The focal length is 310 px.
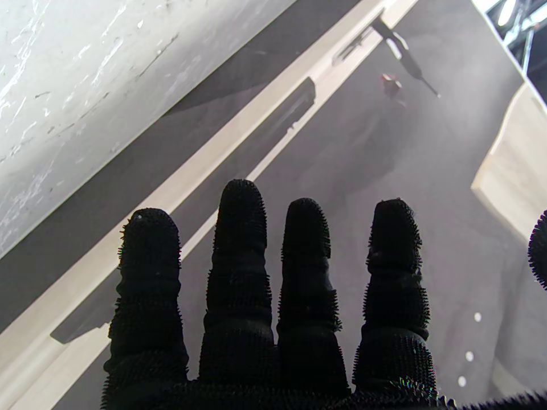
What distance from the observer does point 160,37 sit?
1.147ft

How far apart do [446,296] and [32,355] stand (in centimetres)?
72.2

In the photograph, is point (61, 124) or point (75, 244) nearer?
point (61, 124)

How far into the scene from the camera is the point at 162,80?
43.0 cm

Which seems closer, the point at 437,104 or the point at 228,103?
the point at 228,103

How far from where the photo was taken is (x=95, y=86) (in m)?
0.324

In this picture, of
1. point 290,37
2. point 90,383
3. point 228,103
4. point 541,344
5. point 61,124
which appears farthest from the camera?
point 541,344

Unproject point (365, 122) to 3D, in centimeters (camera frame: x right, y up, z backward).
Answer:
(20.6, 18.3, -67.7)

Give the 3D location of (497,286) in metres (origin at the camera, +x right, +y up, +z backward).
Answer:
(0.559, -0.205, -0.720)

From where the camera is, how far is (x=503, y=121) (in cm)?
86.0

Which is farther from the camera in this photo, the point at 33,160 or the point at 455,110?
the point at 455,110

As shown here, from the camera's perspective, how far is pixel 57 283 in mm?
415

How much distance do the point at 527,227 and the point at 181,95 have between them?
943mm

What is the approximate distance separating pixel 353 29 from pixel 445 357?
2.507 feet

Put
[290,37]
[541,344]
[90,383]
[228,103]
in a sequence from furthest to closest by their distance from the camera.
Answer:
1. [541,344]
2. [290,37]
3. [228,103]
4. [90,383]

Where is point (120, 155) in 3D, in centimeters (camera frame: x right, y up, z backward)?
(-22.2, 7.2, -48.2)

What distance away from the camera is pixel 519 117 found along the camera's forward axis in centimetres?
89.4

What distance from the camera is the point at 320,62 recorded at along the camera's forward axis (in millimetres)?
667

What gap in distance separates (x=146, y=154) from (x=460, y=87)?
0.817 m

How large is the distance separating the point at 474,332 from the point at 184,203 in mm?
690

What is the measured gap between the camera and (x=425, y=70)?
77.7 centimetres

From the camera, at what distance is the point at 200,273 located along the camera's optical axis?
1.604 ft

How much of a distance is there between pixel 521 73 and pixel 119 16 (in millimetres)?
1208
